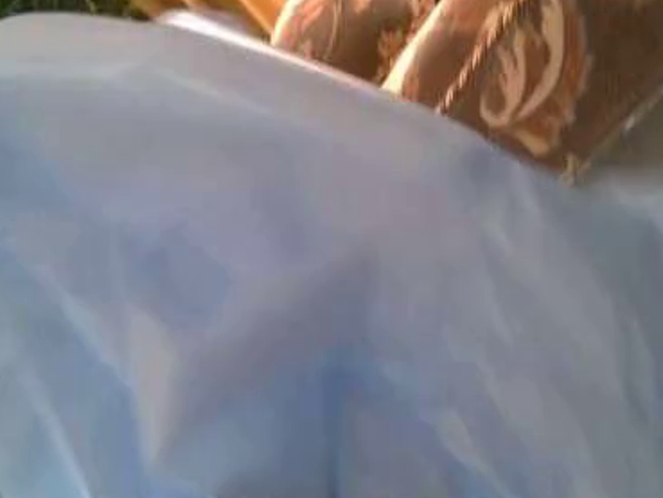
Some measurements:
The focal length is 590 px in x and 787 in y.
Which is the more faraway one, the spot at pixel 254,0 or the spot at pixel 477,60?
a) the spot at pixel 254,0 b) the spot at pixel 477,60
a
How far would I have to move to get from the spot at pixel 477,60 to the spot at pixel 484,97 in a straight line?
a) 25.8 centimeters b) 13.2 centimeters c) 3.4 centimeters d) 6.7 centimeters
c
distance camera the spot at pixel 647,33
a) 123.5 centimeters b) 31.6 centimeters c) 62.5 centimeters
c
